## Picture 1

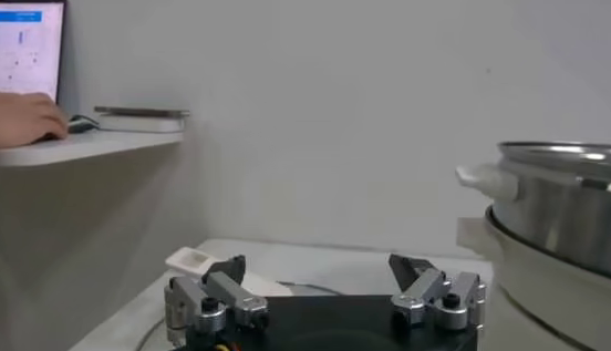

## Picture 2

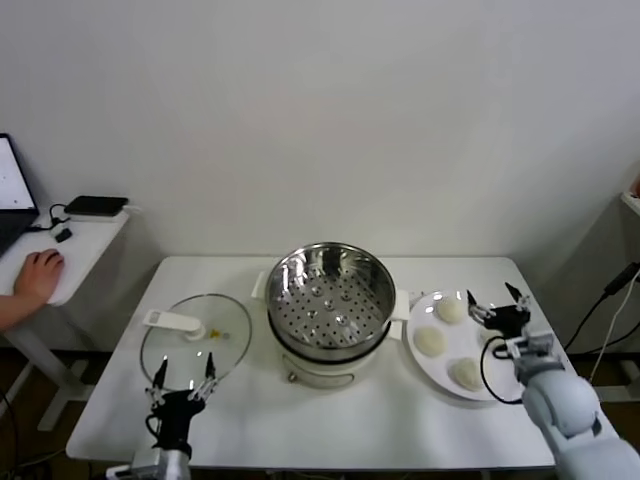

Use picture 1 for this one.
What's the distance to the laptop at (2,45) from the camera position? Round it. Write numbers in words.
Sixty-eight centimetres
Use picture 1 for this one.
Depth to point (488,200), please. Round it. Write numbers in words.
Sixty-three centimetres
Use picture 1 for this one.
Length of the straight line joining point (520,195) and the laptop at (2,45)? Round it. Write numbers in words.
Eighty-nine centimetres
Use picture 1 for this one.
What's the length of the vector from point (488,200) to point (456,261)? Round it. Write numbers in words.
Twelve centimetres
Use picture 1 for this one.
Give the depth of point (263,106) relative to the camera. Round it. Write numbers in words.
Sixty-six centimetres
